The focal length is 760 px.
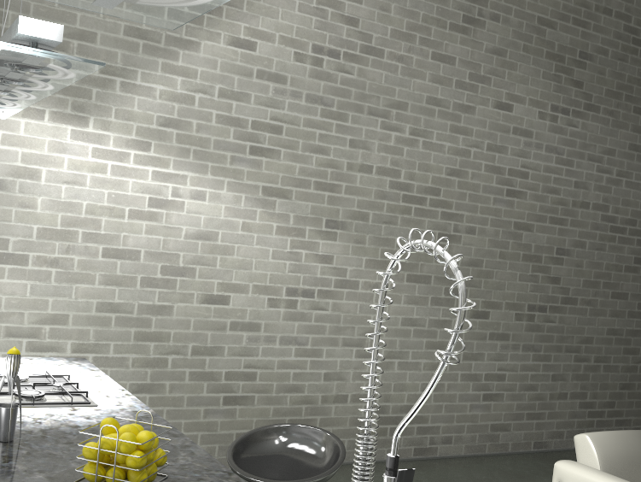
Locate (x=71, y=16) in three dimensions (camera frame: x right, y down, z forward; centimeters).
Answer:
(-151, -136, 454)

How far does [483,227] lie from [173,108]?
285 cm

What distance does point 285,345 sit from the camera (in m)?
5.46

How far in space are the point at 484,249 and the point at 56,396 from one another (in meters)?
4.32

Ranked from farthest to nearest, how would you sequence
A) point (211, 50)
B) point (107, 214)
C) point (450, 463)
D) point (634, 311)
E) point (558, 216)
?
point (634, 311), point (558, 216), point (450, 463), point (211, 50), point (107, 214)

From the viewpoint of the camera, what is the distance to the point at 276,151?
5.33 m

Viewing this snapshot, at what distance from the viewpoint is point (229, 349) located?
5.23 m

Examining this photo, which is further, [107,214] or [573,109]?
[573,109]

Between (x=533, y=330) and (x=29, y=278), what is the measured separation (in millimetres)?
4332

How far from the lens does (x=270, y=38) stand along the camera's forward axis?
5.26 metres

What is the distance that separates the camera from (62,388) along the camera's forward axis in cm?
286

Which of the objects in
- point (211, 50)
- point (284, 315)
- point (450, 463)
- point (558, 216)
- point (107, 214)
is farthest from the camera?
point (558, 216)

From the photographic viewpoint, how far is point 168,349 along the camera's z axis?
4.99 m

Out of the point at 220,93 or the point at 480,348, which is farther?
the point at 480,348

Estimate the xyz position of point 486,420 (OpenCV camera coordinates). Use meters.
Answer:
(1.41, 1.53, 6.54)

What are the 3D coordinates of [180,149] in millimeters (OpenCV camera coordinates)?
(-923, -599, 4957)

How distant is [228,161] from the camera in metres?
5.14

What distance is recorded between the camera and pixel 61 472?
80.0 inches

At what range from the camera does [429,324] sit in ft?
20.2

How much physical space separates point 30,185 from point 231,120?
1.41m

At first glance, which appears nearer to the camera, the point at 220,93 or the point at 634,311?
the point at 220,93

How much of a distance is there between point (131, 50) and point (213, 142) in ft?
2.59

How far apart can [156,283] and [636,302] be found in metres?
4.86
